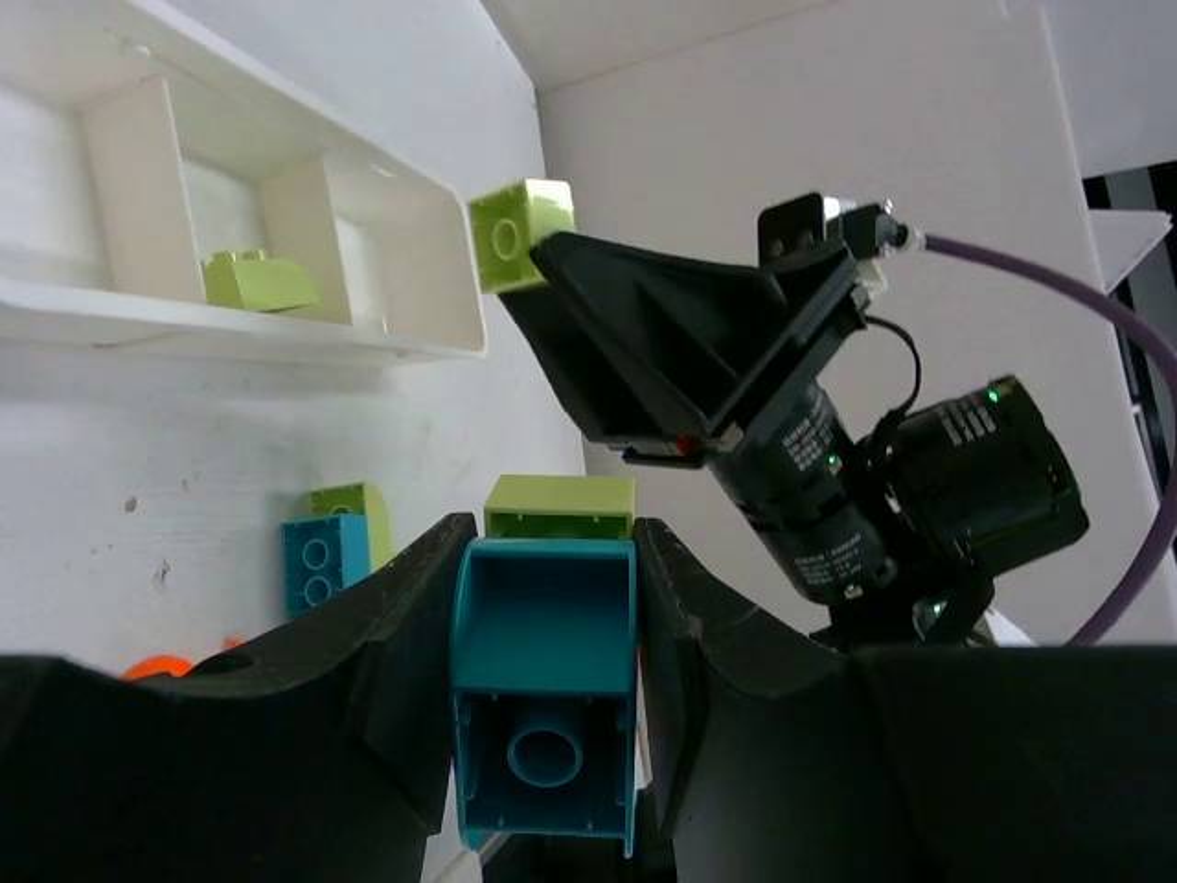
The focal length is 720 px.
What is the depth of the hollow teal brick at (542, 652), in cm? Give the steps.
Actual span ≈ 5.0 cm
Opposite edges: (542, 539), (542, 834)
Span in pixels = 834 - 539 = 295 px
Distance = focal length × actual span / span in pixels = 720 × 5.0 / 295 = 12.2 cm
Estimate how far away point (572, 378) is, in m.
0.277
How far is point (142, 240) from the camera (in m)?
0.240
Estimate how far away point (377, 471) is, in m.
0.392
